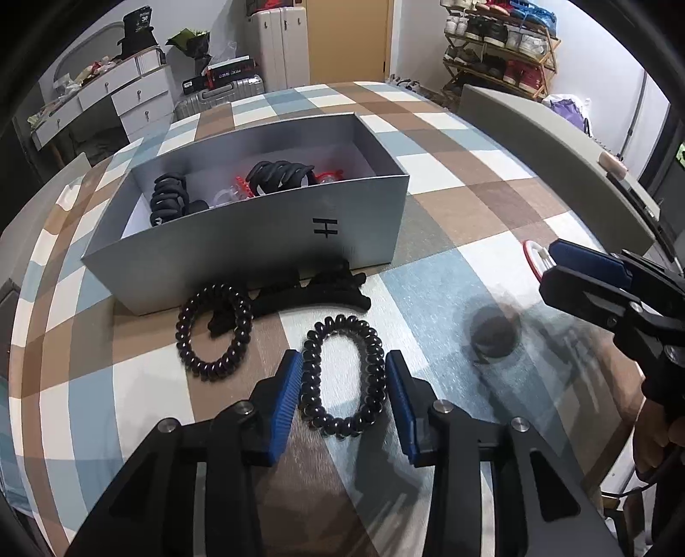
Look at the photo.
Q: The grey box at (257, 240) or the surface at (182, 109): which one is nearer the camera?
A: the grey box at (257, 240)
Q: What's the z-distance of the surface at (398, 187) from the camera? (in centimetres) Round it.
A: 12 centimeters
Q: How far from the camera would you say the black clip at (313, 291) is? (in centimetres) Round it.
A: 14 centimeters
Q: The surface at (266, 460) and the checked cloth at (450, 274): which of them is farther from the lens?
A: the checked cloth at (450, 274)
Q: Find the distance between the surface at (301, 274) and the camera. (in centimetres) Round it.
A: 15 centimeters
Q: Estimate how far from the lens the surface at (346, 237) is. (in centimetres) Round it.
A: 14 centimeters
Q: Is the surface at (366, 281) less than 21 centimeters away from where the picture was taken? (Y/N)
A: Y
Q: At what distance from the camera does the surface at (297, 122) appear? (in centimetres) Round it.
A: 16 centimeters
